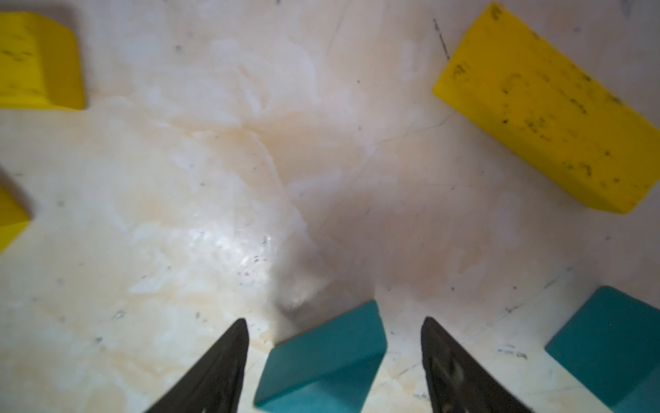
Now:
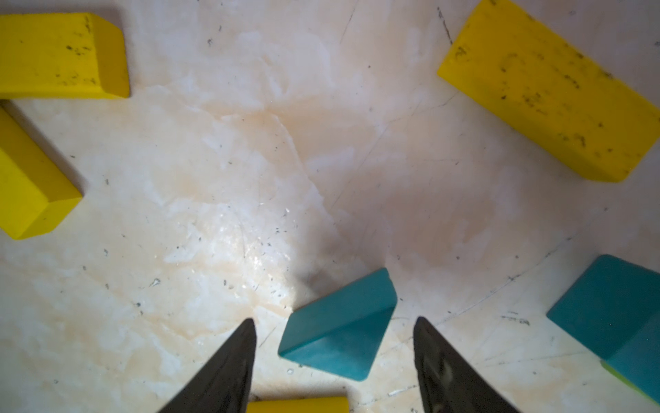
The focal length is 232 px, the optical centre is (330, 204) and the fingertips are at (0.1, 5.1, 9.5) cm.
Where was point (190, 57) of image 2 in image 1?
[156, 65]
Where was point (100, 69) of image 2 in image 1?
[45, 77]
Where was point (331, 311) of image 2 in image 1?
[316, 352]
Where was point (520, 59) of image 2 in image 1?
[524, 80]
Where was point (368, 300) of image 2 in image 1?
[356, 342]
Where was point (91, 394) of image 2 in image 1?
out of view
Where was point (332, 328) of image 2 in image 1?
[315, 375]
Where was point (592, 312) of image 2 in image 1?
[594, 350]
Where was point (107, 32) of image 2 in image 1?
[54, 34]
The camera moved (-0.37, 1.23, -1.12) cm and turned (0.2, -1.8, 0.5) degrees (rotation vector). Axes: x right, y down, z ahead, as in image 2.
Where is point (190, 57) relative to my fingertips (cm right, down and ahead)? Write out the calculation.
Match in image 1: (156, 65)
Lens distortion: small
Corrected for the turn = (156, 65) rotated by (-0.2, 1.8, -0.5) degrees = (166, 71)
Disparity in x = 166 - 190 = -24 px
Pixels from centre = 166 - 330 = -164 px
Depth = (focal length * move right - pixels from centre * move ahead) / disparity = (232 * (-0.37) - (-164) * (-1.12)) / (-24) = (-85.84 - 183.68) / (-24) = -269.52 / (-24) = 11.2 cm
Right of the camera ≈ -6.8 cm
Down from the camera ≈ -6.6 cm
From the fingertips = (right, down, depth) - fingertips = (-6.8, -6.6, 11.2) - (0.1, 5.1, 9.5) = (-6.9, -11.7, 1.7) cm
Between the fingers? no
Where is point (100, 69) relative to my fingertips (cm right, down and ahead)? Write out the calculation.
Match in image 1: (45, 77)
Lens distortion: small
Corrected for the turn = (45, 77) rotated by (-0.2, 1.8, -0.5) degrees = (62, 85)
Disparity in x = 62 - 100 = -38 px
Pixels from centre = 62 - 330 = -268 px
Depth = (focal length * move right - pixels from centre * move ahead) / disparity = (232 * (-0.37) - (-268) * (-1.12)) / (-38) = (-85.84 - 300.16) / (-38) = -386 / (-38) = 10.2 cm
Right of the camera ≈ -10.2 cm
Down from the camera ≈ -5.6 cm
From the fingertips = (right, down, depth) - fingertips = (-10.2, -5.6, 10.2) - (0.1, 5.1, 9.5) = (-10.3, -10.7, 0.7) cm
Between the fingers? no
